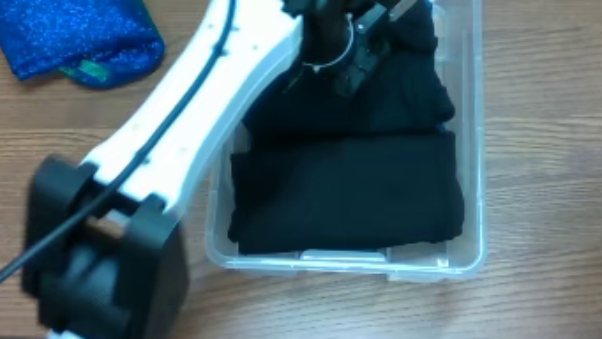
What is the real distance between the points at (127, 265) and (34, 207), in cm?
6.6
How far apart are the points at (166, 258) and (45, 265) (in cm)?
8.6
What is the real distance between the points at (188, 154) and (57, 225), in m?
0.086
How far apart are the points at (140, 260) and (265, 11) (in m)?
0.191
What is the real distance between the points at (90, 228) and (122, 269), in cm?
7.1
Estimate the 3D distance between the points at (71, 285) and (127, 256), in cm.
6.4
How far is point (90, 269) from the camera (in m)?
0.505
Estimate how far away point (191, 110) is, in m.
0.504
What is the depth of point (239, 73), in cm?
52.4
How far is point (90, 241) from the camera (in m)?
0.517
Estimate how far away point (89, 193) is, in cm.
50.0
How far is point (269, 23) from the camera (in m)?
0.543
